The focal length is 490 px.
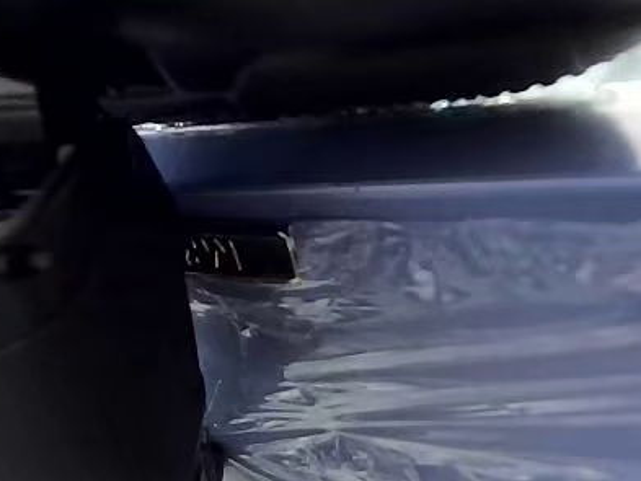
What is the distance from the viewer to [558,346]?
2.78 inches

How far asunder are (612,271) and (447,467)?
0.052 meters

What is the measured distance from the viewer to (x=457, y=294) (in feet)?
0.225

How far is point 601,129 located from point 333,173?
0.029 meters

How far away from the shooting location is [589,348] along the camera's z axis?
7.0 centimetres

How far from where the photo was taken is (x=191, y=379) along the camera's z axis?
0.077m

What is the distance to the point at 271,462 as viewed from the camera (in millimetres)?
109

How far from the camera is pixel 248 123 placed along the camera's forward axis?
7.3cm

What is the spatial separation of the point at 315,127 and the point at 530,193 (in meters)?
0.033

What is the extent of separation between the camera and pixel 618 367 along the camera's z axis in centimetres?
7.1

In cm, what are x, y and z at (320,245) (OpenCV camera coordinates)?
(0.0, 0.1, 6.7)

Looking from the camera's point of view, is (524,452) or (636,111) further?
(524,452)

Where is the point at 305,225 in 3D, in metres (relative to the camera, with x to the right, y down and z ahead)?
(-0.002, -0.002, 0.065)

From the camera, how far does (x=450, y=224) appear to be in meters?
0.062

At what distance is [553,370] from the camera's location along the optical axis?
73mm

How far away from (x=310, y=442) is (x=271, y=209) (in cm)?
5.8

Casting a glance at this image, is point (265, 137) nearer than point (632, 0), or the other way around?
point (632, 0)

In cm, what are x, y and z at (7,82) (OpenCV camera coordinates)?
(-2.7, -1.4, 4.0)

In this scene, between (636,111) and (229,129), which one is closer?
(636,111)

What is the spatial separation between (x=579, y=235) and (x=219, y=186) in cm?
4.4
